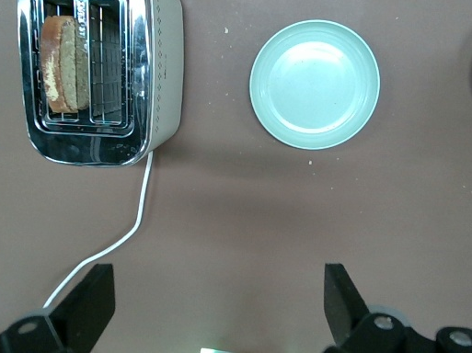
Which way should the mint-green plate at <315, 76> slide to reach the nearer side edge of the photo, left or right?
Right
Suppose a half-photo thumbnail must include the toaster. Which half, right or left, should it show?
Left
If the toaster were reflected across the gripper in the camera view, which side of the gripper would it end up on, left or right?
Right
